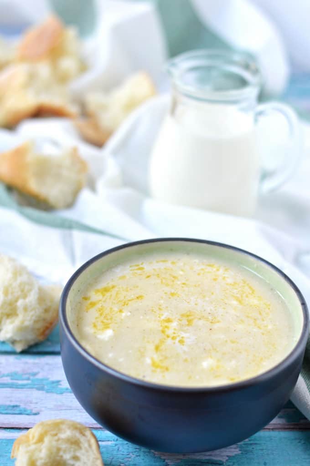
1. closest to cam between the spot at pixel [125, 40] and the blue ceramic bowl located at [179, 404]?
blue ceramic bowl located at [179, 404]
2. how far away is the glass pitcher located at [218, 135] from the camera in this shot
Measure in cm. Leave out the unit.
77
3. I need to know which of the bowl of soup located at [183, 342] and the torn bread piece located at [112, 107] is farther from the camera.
torn bread piece
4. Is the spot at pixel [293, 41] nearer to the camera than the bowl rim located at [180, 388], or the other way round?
bowl rim located at [180, 388]
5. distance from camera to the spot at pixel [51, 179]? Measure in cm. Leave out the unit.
80
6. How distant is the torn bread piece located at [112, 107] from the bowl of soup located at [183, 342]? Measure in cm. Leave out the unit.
49
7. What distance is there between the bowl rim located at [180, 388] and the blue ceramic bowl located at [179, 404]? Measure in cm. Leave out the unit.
1
